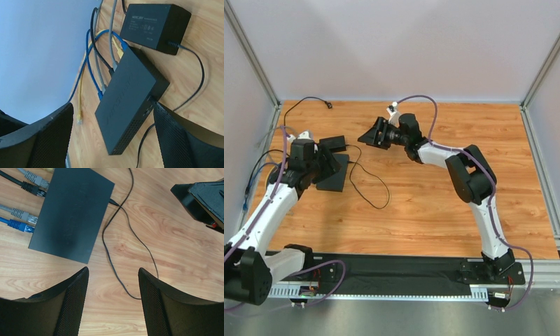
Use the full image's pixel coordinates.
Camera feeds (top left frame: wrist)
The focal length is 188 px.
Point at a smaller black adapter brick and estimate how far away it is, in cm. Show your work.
Location: (156, 25)
Opposite edges: (147, 47), (161, 4)
Span in the image = sqrt((161 - 147)^2 + (47 - 4)^2) = 45 px
True span: about 5.7 cm
Depth = focal length * true span / span in the image = 188 * 5.7 / 45 = 23.8 cm
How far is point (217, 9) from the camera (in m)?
0.21
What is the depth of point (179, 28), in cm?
23.6
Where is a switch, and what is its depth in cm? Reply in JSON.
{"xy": [129, 97], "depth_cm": 28.6}
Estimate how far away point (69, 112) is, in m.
0.14
